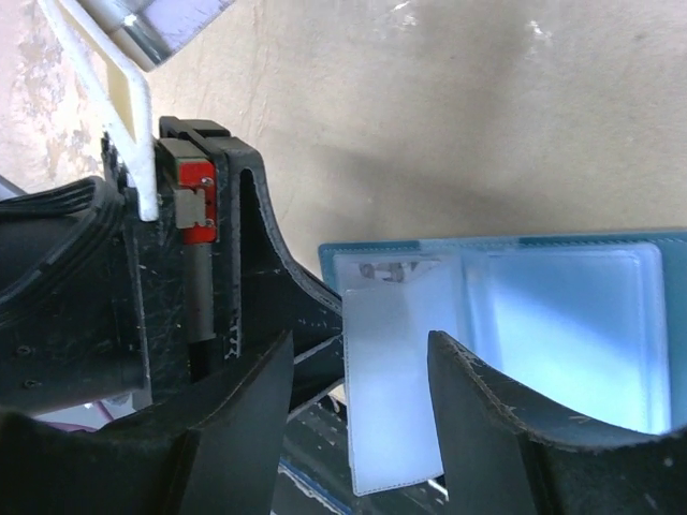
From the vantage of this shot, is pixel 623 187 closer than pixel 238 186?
No

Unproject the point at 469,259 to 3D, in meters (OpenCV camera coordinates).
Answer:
(0.051, 0.001, 0.186)

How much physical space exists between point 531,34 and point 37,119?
0.370 m

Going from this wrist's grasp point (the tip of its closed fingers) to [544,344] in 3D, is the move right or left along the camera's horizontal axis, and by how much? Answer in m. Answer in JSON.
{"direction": "right", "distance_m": 0.072}

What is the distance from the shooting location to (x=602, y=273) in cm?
15.5

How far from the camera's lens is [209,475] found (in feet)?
0.226

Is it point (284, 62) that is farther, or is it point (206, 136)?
point (284, 62)

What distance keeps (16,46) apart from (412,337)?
0.374 meters

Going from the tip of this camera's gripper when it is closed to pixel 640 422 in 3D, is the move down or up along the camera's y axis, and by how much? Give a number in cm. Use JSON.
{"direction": "down", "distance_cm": 3.1}

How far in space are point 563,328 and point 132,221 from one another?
14.6cm

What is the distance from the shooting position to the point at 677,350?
0.152 meters

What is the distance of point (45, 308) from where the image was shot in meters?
0.111

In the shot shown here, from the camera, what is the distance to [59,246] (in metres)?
0.111

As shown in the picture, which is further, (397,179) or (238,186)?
(397,179)

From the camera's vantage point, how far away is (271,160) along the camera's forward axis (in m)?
0.241

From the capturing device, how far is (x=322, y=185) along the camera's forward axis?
226 millimetres

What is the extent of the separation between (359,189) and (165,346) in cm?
12.2

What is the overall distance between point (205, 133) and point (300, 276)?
0.051 meters

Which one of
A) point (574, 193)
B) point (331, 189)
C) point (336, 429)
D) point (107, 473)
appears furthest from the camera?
point (336, 429)

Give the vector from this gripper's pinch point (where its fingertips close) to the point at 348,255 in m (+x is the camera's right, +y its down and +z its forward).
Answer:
(-0.002, -0.029, 0.076)

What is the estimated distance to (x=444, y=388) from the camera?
0.113 meters

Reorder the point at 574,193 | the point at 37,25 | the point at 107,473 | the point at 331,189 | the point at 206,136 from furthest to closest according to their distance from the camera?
the point at 37,25
the point at 331,189
the point at 574,193
the point at 206,136
the point at 107,473

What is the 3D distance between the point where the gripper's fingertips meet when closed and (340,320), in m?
0.029

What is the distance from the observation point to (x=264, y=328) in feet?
0.521

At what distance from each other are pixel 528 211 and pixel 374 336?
2.93 inches

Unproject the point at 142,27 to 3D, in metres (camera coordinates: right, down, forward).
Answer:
(-0.040, -0.045, 0.094)

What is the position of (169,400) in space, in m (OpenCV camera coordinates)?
(-0.032, 0.026, 0.086)
